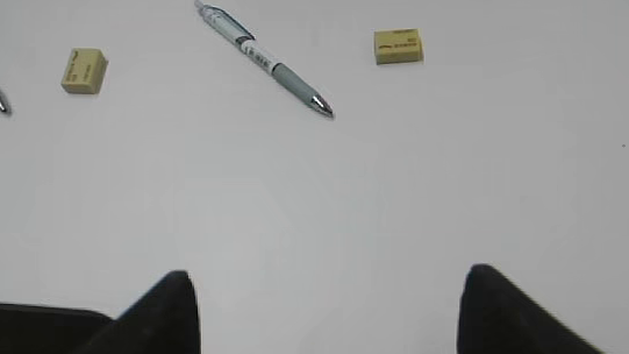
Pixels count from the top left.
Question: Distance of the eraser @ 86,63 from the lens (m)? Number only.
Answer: 0.409

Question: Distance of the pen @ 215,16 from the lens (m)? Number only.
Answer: 0.428

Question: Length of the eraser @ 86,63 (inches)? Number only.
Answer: 1.3

